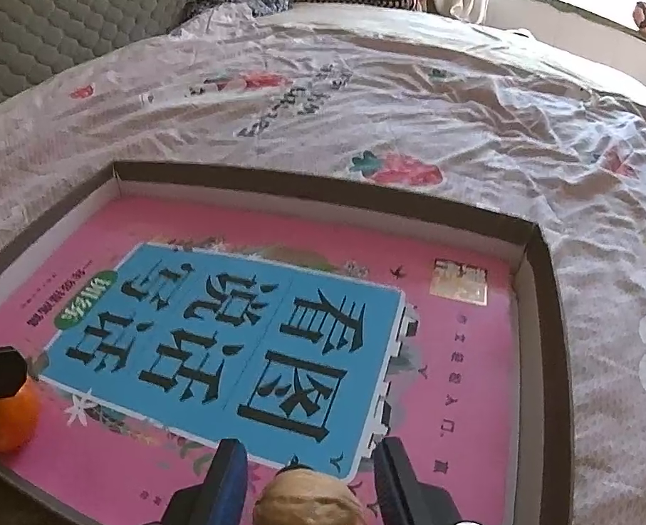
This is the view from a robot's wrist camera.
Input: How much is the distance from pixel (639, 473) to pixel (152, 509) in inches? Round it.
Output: about 8in
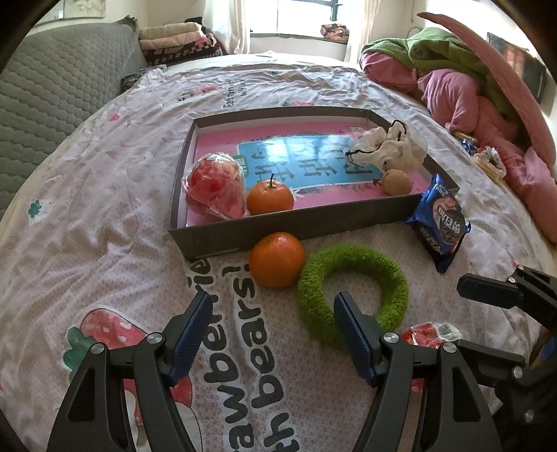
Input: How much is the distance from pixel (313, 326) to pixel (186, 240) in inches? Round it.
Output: about 4in
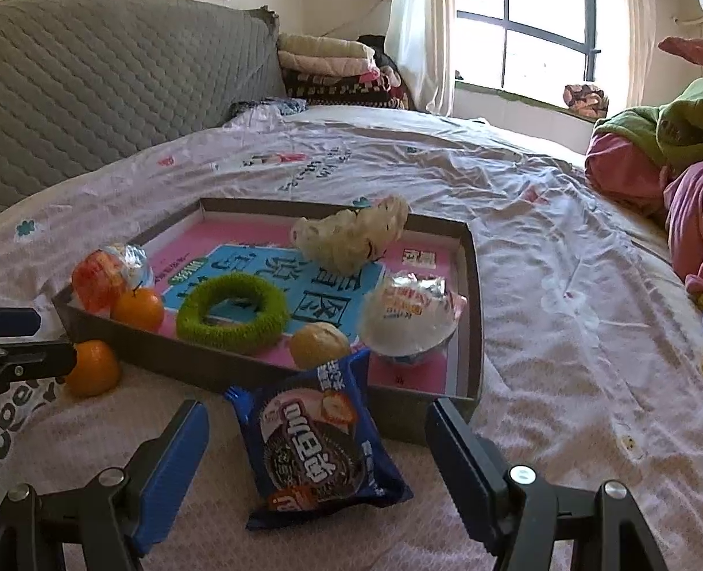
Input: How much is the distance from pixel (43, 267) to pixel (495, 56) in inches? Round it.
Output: about 142in
